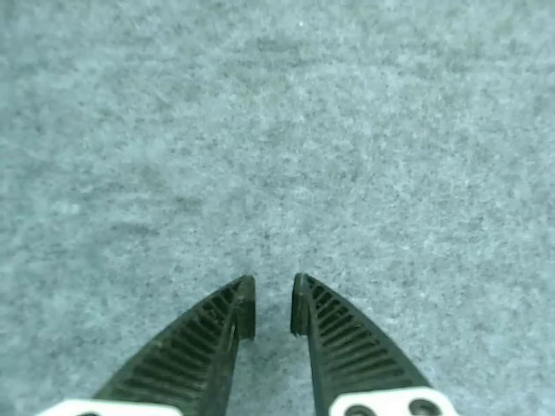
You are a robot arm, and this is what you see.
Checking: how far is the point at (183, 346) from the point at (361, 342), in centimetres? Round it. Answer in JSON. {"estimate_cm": 4}
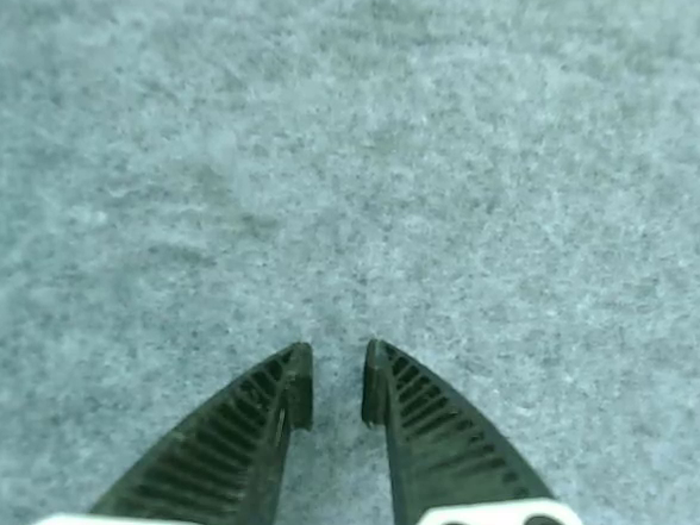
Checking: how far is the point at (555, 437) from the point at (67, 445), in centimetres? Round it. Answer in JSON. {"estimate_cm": 14}
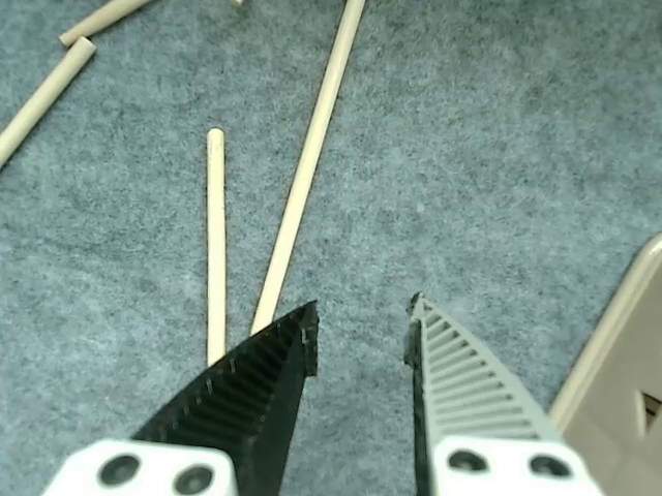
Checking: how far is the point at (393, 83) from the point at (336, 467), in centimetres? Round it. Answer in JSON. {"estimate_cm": 12}
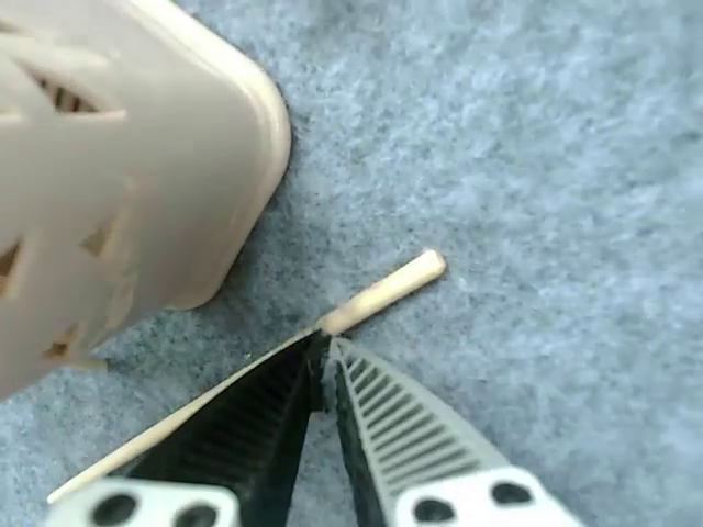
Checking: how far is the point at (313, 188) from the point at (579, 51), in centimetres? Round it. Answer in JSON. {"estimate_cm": 6}
